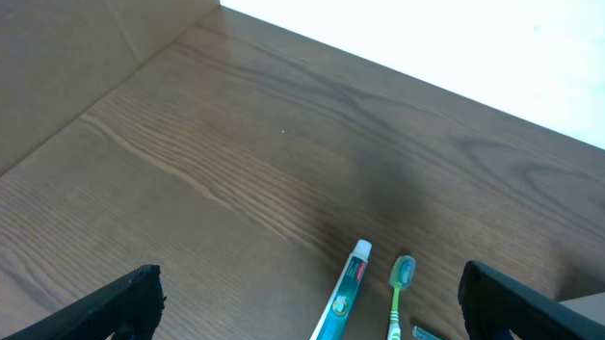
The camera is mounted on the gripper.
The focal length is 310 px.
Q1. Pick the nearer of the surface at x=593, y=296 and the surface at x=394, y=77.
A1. the surface at x=593, y=296

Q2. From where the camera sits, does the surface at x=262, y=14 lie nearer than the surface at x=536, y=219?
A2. no

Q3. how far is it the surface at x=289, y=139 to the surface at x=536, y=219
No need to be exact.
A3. roughly 34 cm

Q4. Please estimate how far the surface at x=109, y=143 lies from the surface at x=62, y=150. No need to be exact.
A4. roughly 6 cm

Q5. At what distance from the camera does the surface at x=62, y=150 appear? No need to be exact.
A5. roughly 44 cm

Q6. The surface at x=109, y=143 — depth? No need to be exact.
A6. roughly 45 cm

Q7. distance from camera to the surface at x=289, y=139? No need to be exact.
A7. roughly 46 cm

